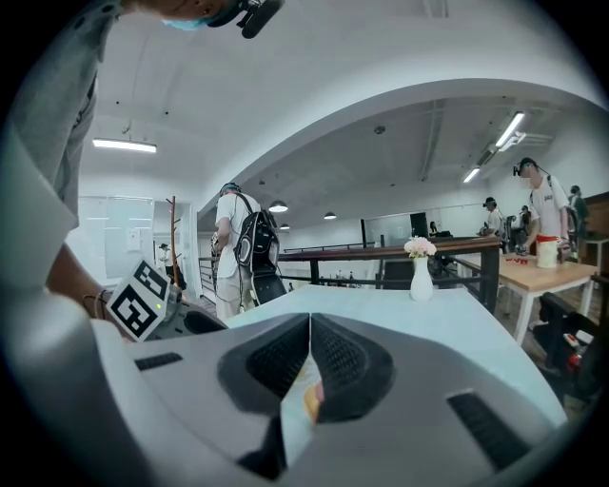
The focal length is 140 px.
which is nearer, pixel (432, 264) or the vase
The vase.
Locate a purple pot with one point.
Not in this picture.
